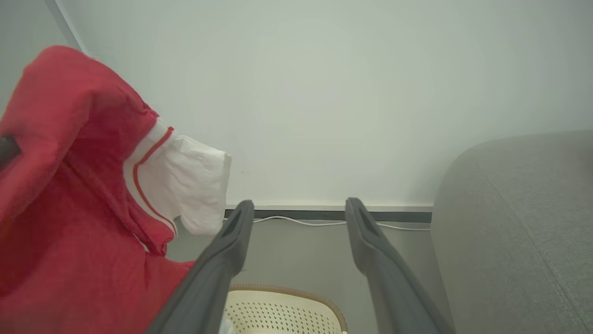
Let me know whether the surface at 330,150 is farther from the camera than 10 in. -> yes
Tell me how far into the scene the surface at 102,93 sits, measured from the camera. I need it in inches. Round it. Answer in a sentence. -> Seen from the camera, the surface at 102,93 lies at a depth of 5 in.
does the surface at 475,303 sit further than 30 in away from the lens -> no
Which is farther from the spot the photo was taken from, the surface at 468,120 or the surface at 249,129? Answer in a sentence. -> Depth comparison of the surface at 468,120 and the surface at 249,129: the farther is the surface at 249,129.
what depth is the surface at 242,128 at
I need it in inches. Round it. Answer in a sentence. -> The image puts the surface at 242,128 at a depth of 28 in.
Give the depth of the surface at 432,192 relative to the camera. I need it in inches. Round it. Answer in a sentence. -> The camera is separated from the surface at 432,192 by 27 in.
